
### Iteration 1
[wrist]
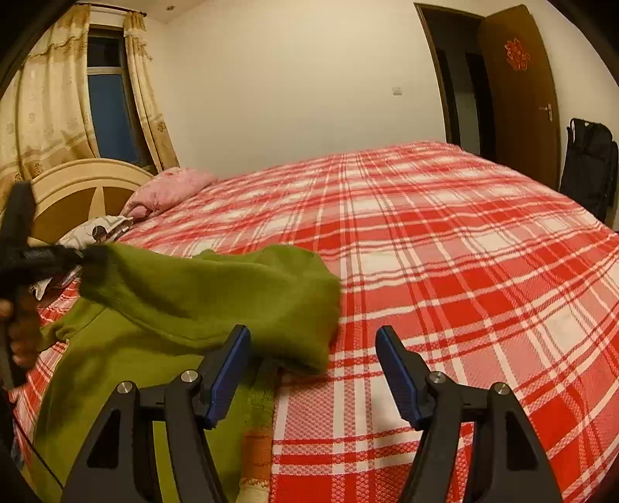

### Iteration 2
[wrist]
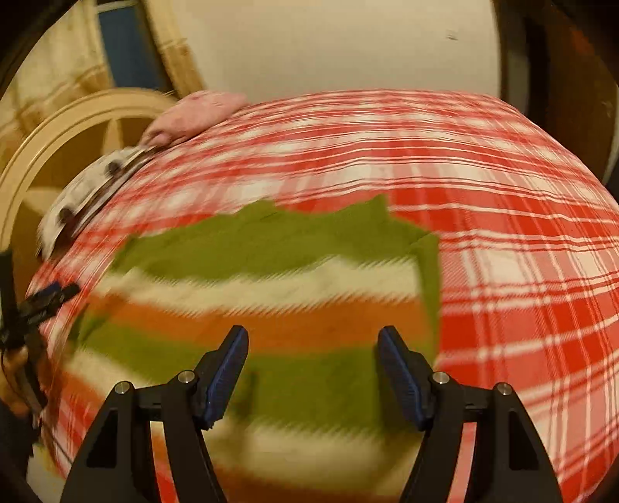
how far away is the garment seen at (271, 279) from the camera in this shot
19.2 cm
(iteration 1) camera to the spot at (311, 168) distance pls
90.0 cm
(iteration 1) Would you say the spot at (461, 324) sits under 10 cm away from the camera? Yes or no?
no
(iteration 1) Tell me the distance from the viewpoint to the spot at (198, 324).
17.7 cm
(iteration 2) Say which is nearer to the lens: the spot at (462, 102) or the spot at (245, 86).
the spot at (462, 102)
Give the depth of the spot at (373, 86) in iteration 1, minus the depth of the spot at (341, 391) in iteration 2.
144.1 cm
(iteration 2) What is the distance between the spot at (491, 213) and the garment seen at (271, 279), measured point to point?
25.3 cm
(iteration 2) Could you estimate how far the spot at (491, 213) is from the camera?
21.4 cm
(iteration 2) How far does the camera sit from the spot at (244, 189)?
35.6 cm
